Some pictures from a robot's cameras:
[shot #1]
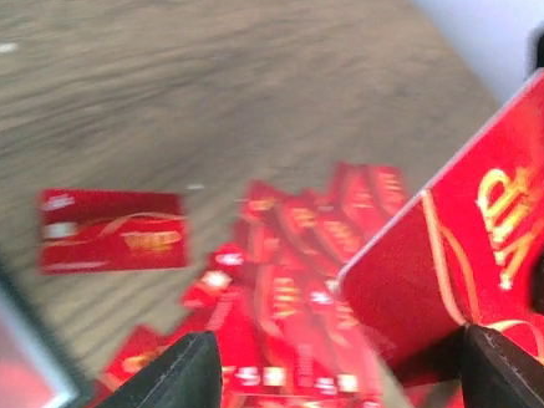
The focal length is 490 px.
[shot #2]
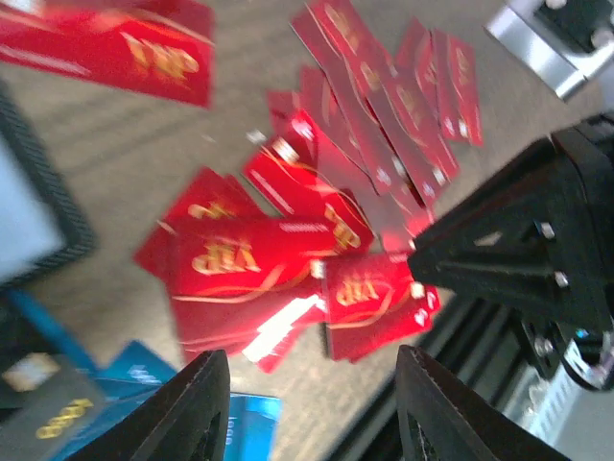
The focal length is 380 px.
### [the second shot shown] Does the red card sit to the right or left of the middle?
Right.

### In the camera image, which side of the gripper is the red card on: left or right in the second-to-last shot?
Left.

